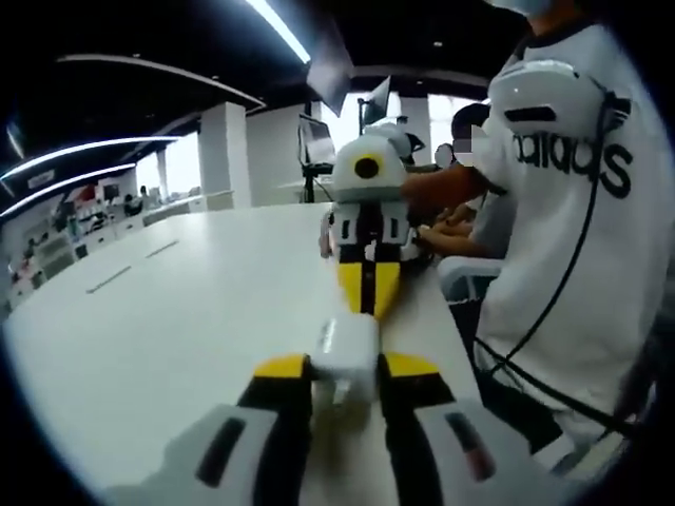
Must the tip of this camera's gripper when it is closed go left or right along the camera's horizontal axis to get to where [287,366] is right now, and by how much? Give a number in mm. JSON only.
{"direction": "left", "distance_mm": 23}

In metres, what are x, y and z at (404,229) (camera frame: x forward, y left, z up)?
(0.207, -0.060, 0.022)

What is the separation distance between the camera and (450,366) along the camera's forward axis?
0.128 meters

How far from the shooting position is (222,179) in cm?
389.0

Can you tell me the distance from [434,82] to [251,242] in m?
4.997

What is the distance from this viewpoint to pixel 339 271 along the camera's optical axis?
18.8cm

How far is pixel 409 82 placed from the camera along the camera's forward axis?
3454mm

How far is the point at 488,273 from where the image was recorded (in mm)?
448

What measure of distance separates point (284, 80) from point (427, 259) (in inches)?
181.58

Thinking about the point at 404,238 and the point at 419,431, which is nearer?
the point at 419,431

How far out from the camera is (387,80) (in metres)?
1.275

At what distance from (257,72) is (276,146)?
6.979 ft

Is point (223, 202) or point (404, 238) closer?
point (404, 238)

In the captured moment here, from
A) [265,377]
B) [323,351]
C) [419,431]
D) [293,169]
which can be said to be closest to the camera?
[419,431]

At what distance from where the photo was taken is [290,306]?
0.704 ft

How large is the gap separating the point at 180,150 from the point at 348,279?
6.742m

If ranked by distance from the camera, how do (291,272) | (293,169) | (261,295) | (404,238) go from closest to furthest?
(404,238)
(261,295)
(291,272)
(293,169)

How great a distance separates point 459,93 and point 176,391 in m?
5.684

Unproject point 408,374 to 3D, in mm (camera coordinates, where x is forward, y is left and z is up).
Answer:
(86, -30, -55)

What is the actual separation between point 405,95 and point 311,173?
4.558m

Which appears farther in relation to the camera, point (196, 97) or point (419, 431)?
point (196, 97)

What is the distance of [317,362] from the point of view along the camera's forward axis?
0.107 metres

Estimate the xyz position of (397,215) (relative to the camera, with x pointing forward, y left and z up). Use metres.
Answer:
(0.217, -0.056, 0.037)

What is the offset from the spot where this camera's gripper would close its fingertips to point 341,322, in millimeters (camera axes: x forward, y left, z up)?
(9, -2, 7)

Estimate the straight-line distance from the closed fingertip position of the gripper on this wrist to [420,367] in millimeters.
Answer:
52

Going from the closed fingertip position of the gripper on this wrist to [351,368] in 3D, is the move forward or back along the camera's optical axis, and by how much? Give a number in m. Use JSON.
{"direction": "back", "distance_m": 0.022}

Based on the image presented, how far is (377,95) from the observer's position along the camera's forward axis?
1.424 m
